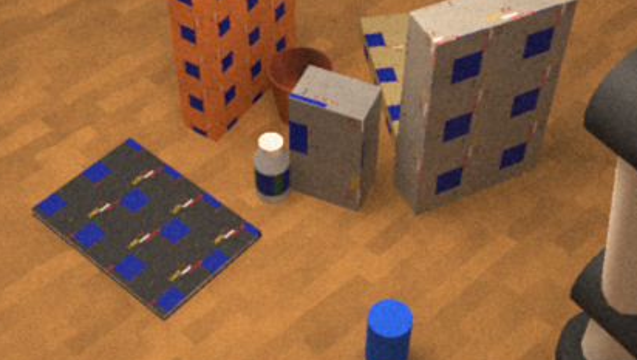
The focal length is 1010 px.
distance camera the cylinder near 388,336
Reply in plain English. The cylinder near 388,336 lies at roughly 1.07 m from the camera.
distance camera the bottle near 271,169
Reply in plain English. The bottle near 271,169 lies at roughly 1.24 m from the camera.
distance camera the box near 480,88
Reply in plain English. The box near 480,88 lies at roughly 1.15 m from the camera.
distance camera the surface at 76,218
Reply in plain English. The surface at 76,218 lies at roughly 1.26 m from the camera.
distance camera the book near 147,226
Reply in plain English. The book near 147,226 lies at roughly 1.25 m from the camera.
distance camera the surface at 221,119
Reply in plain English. The surface at 221,119 lies at roughly 1.34 m from the camera.
